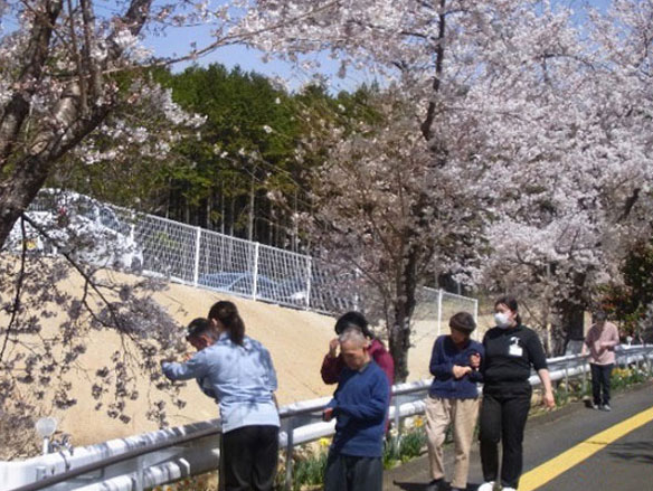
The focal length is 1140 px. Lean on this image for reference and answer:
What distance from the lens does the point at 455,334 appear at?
988cm

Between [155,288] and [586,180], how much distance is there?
11603 millimetres

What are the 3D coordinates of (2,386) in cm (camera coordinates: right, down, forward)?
(-279, 121, 984)

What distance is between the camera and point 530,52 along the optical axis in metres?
16.1

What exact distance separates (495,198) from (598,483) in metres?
5.43

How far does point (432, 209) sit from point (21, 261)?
567cm

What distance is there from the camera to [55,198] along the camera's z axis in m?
9.79

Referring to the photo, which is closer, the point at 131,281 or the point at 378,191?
the point at 131,281

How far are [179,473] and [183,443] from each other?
0.24 m

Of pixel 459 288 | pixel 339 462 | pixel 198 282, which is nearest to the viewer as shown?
pixel 339 462

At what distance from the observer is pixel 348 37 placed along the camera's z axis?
1009cm

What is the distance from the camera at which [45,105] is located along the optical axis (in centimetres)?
780

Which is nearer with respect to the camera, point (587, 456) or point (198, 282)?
point (587, 456)

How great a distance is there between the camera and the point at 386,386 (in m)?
7.59

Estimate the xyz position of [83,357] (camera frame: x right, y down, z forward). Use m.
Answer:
(-3.90, 1.79, 18.33)

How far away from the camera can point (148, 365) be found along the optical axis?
32.1ft

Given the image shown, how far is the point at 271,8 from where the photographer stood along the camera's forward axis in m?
9.05

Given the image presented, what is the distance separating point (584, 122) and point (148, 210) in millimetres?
9961

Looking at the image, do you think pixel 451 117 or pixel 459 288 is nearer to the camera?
pixel 451 117

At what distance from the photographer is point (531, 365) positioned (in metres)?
9.88

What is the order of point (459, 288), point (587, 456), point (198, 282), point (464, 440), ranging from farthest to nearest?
1. point (459, 288)
2. point (198, 282)
3. point (587, 456)
4. point (464, 440)

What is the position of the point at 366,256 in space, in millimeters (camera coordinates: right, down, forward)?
(519, 146, 14946)

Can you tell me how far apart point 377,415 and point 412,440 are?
13.6ft
